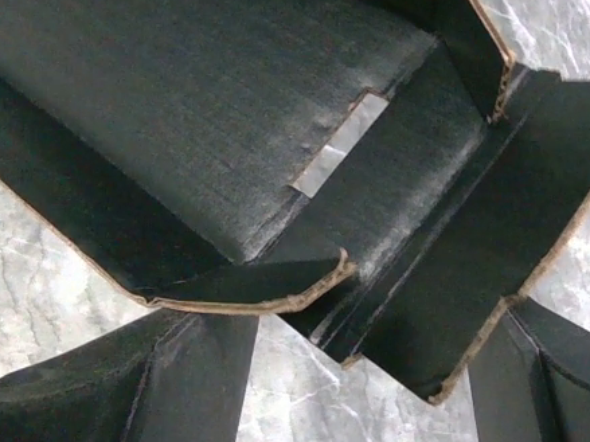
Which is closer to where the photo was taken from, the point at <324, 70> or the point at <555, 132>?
The point at <555, 132>
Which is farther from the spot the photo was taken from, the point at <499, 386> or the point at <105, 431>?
The point at <499, 386>
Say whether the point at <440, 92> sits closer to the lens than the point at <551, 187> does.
No
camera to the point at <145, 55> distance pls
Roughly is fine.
16cm
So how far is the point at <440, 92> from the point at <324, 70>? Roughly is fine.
3cm
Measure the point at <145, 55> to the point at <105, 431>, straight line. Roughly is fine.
11cm
